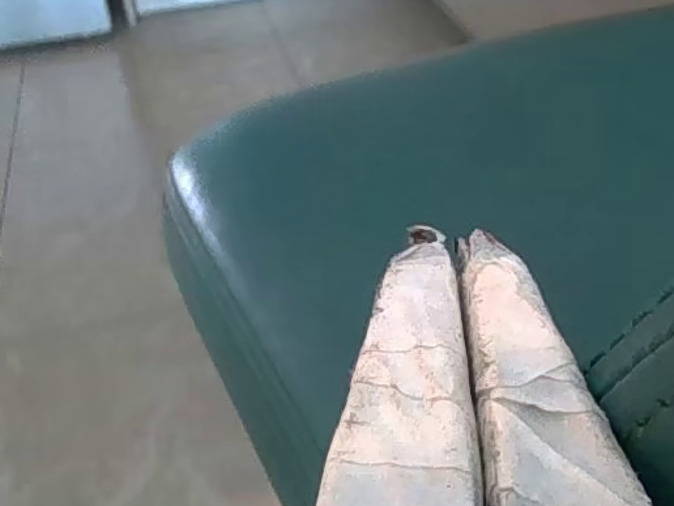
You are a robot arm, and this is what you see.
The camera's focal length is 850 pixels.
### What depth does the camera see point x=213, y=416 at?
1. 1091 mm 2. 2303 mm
1

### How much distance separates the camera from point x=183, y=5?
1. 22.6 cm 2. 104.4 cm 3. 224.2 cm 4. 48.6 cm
3

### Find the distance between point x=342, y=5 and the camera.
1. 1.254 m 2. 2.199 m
2

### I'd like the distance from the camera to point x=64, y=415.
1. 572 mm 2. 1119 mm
2

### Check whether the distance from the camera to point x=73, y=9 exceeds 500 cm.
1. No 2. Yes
1

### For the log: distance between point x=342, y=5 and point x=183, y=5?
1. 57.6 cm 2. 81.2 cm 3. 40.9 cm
3

